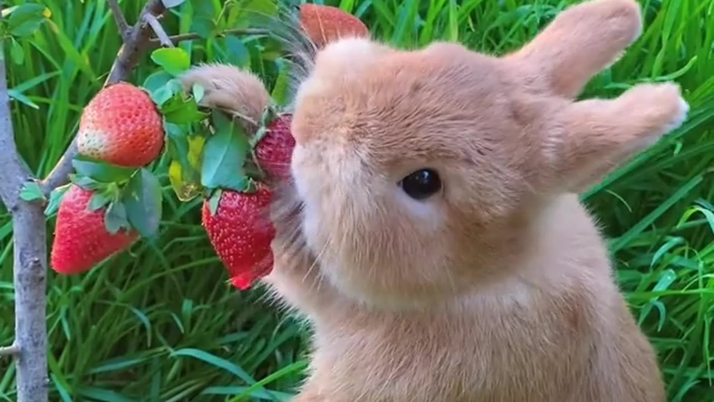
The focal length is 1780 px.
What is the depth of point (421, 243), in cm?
60.8
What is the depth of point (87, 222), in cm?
60.6
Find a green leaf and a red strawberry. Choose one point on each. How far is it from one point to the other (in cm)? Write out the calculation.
Green leaf: at (225, 155), depth ≈ 59.8 cm
Red strawberry: at (242, 234), depth ≈ 62.6 cm
Difference in the image plane ≈ 2.7 cm
Depth difference = 62.6 - 59.8 = 2.8 cm
Straight-line distance = √(difference in the image plane² + depth difference²) = √(2.7² + 2.8²) = 3.9 cm
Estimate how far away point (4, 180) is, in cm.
62.1
